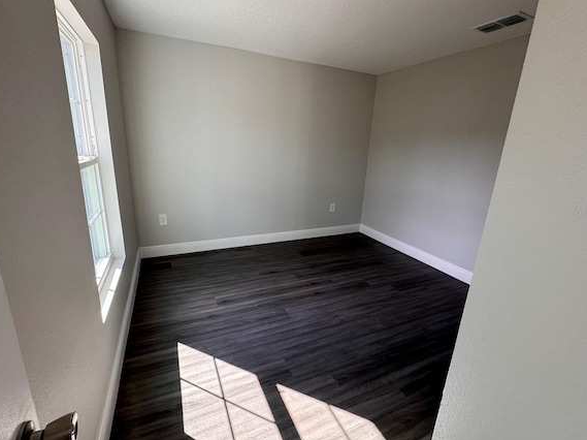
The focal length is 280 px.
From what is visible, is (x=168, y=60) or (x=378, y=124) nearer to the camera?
(x=168, y=60)

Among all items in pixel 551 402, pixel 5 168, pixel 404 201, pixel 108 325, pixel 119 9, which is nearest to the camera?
pixel 5 168

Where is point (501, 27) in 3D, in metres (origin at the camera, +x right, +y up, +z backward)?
(1.63, 1.51, -2.20)

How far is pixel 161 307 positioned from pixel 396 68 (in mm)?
3692

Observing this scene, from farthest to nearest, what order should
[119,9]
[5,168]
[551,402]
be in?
[119,9]
[551,402]
[5,168]

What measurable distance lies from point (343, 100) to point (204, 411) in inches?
140

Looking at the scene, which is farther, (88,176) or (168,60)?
(168,60)

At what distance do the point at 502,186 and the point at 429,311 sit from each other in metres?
1.95

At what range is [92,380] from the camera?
1.12 metres

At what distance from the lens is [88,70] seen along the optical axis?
169 centimetres

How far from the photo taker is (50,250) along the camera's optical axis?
2.64 ft

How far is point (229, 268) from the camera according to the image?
9.81 ft

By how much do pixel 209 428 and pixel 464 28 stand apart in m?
3.23

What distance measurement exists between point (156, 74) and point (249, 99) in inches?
37.8

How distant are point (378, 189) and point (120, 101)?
3.25 metres

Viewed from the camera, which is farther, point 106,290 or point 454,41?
point 454,41

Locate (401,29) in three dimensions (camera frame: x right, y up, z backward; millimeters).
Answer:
(887, 1570, -2278)

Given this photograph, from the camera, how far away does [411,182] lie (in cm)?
347

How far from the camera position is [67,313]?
2.93 ft

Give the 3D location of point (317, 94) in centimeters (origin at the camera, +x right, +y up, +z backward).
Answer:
(29, 158, -346)

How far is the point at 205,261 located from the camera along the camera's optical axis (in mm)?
3096

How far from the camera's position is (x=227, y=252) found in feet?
11.1

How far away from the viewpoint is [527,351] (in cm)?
77
